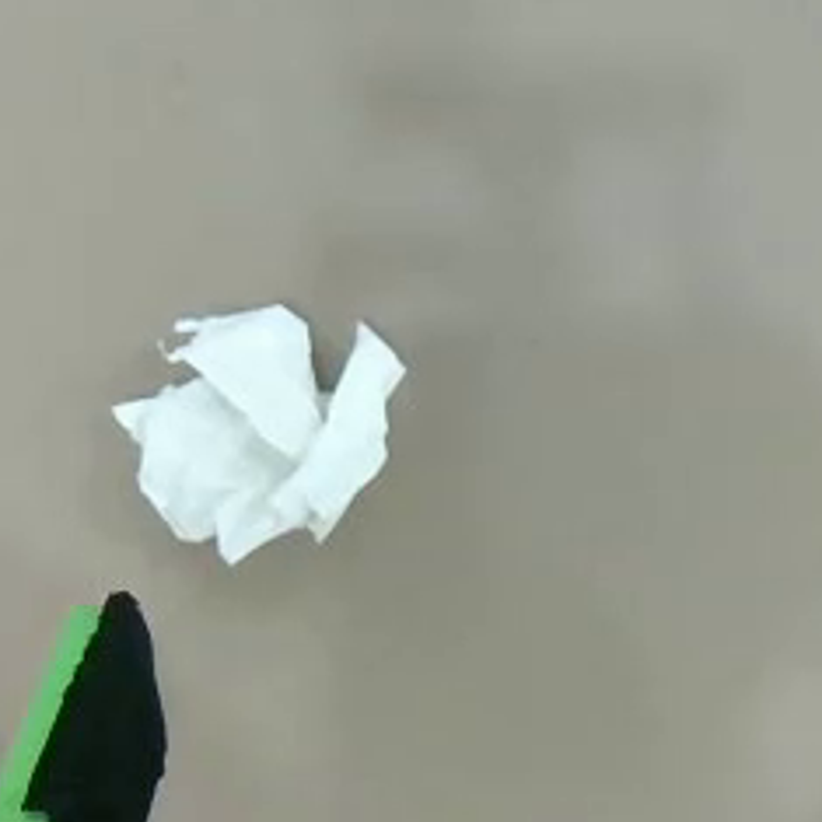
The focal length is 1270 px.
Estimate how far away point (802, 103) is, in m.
0.288
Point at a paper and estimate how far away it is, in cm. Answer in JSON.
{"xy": [257, 459], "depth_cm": 26.2}
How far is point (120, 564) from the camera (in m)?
0.288
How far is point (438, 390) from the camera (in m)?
0.288
